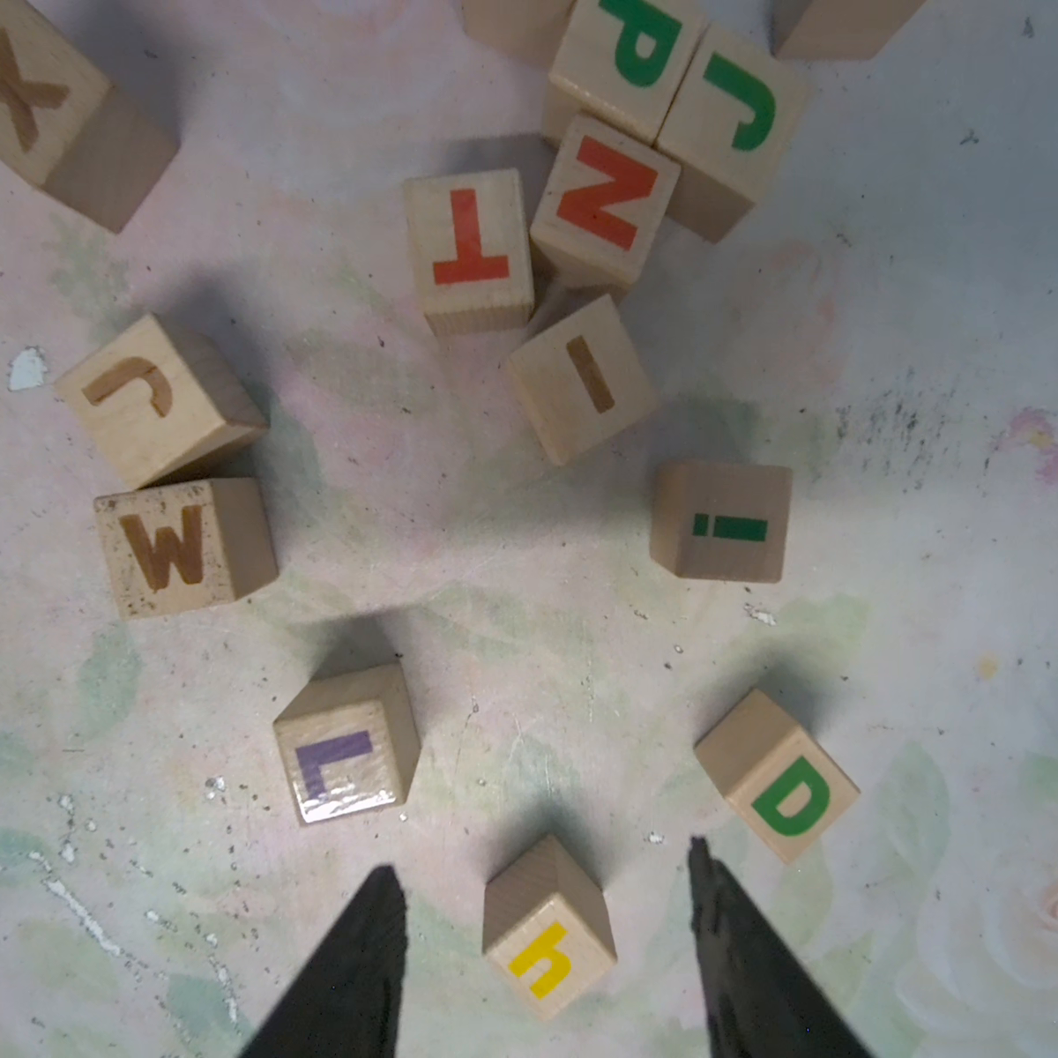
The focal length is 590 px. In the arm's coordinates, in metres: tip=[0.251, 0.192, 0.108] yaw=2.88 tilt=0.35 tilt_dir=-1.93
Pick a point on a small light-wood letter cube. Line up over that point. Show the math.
Small light-wood letter cube: pixel (722, 504)
Spot straight below the gripper: (524, 676)
Gap right in the image ≈ 0.052 m
Gap up in the image ≈ 0.053 m
Image right, in the arm's axes = (cos(yaw), sin(yaw)) = (cos(2.88), sin(2.88)) = (-0.966, 0.259)
Image up, in the arm's axes = (-sin(yaw), cos(yaw)) = (-0.259, -0.966)
Move = gap right × image right + gap up × image up = 0.052 × (-0.966, 0.259) + 0.053 × (-0.259, -0.966) = (-0.064, -0.038) m
New position = tip + move = (0.251, 0.192) + (-0.064, -0.038) = (0.187, 0.154) m
Distance to move = √((-0.064)² + (-0.038)²) = 0.074 m
Lined up before the move (within 0.02 m)? 0.074 ≥ 0.02, so no
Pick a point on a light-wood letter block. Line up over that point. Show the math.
Light-wood letter block: pixel (346, 733)
Spot straight below the gripper: (524, 676)
Gap right in the image ≈ -0.048 m
Gap up in the image ≈ -0.005 m
Image right, in the arm's axes = (cos(yaw), sin(yaw)) = (cos(2.88), sin(2.88)) = (-0.966, 0.259)
Image up, in the arm's axes = (-sin(yaw), cos(yaw)) = (-0.259, -0.966)
Move = gap right × image right + gap up × image up = -0.048 × (-0.966, 0.259) + (-0.005) × (-0.259, -0.966) = (0.048, -0.008) m
New position = tip + move = (0.251, 0.192) + (0.048, -0.008) = (0.299, 0.184) m
Distance to move = √(0.048² + (-0.008)²) = 0.049 m
Lined up before the move (within 0.02 m)? 0.049 ≥ 0.02, so no
